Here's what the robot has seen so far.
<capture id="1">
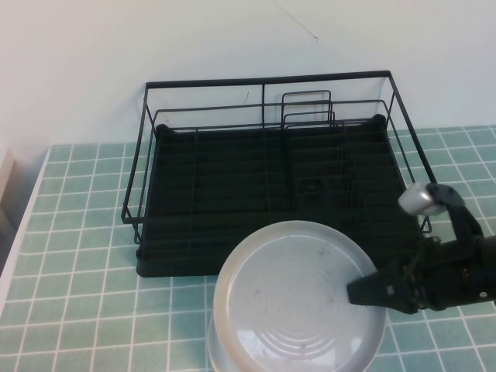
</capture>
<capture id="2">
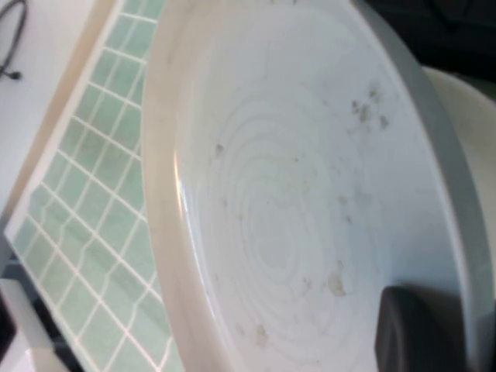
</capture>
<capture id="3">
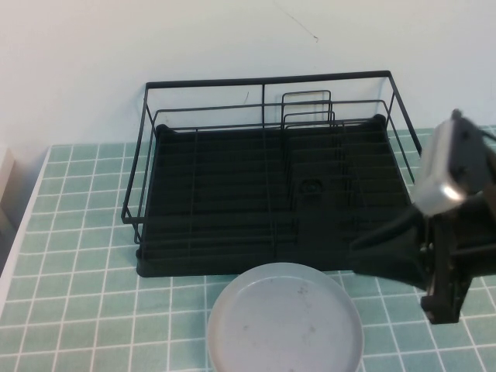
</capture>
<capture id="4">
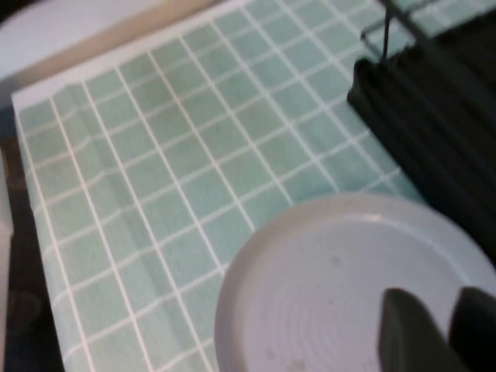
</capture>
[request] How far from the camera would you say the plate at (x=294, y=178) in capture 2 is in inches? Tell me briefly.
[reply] 7.0 inches, roughly.
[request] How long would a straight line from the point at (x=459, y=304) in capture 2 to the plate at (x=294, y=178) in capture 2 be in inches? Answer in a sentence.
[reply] The distance is about 3.2 inches.
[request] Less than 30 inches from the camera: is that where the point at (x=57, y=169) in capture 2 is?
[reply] yes
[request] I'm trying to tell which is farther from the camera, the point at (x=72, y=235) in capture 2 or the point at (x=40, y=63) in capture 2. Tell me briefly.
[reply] The point at (x=40, y=63) in capture 2.
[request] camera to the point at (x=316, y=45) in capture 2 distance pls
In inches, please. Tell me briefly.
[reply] Around 6.0 inches.
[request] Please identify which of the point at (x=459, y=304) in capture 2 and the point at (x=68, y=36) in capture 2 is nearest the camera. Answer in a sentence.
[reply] The point at (x=459, y=304) in capture 2 is nearer.
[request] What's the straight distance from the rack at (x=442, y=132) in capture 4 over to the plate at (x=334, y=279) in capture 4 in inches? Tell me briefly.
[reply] Roughly 6.2 inches.
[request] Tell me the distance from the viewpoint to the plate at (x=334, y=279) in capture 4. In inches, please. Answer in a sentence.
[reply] I'd say 13.3 inches.
